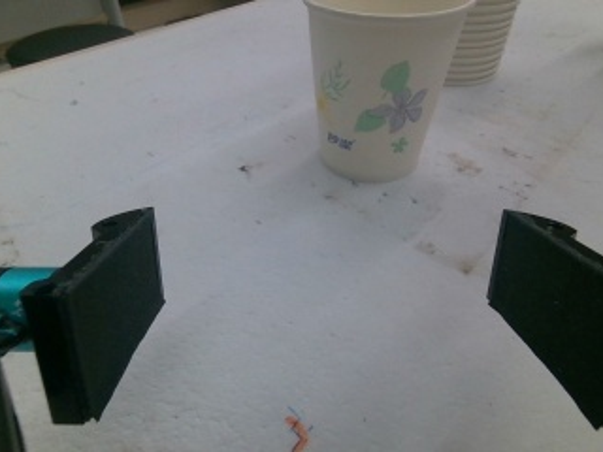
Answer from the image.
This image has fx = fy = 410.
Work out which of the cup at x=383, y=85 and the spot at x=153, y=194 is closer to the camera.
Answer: The cup at x=383, y=85.
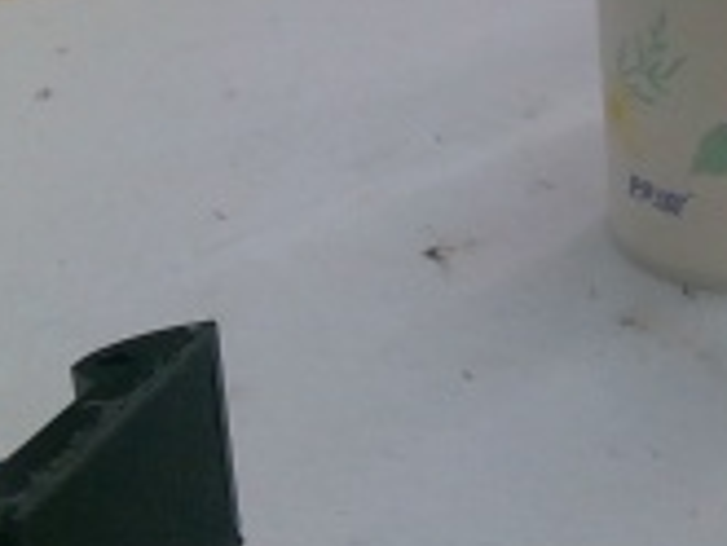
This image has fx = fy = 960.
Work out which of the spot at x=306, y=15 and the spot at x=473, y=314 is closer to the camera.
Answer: The spot at x=473, y=314.
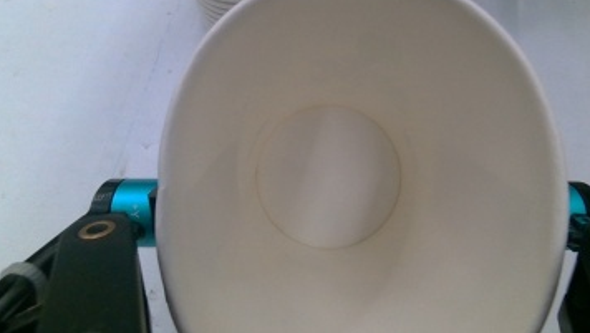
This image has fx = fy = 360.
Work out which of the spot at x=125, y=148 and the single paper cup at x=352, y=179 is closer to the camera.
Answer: The single paper cup at x=352, y=179.
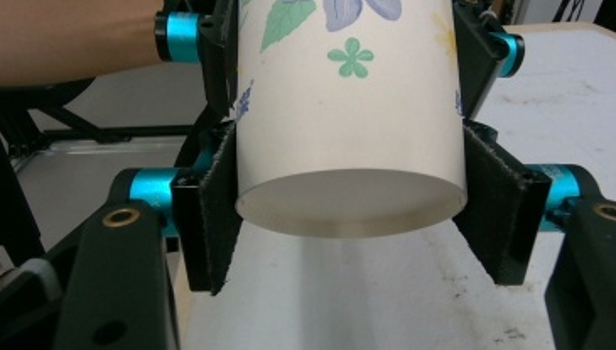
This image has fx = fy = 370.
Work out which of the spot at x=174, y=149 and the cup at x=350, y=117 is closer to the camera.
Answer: The cup at x=350, y=117.
